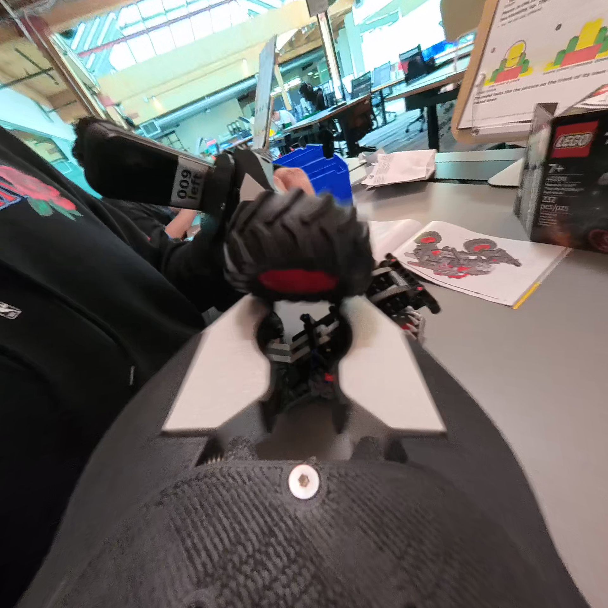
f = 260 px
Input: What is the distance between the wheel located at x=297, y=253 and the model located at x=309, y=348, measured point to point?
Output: 14.9 centimeters
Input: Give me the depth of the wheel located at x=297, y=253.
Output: 8.8 centimeters
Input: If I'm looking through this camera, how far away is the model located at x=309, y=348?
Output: 22.6 centimeters
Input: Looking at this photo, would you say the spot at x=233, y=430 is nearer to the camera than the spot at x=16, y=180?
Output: Yes
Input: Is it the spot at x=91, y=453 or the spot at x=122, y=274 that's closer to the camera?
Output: The spot at x=91, y=453
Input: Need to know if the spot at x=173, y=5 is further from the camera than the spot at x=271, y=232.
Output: Yes
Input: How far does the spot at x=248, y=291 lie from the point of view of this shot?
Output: 10.9 centimeters
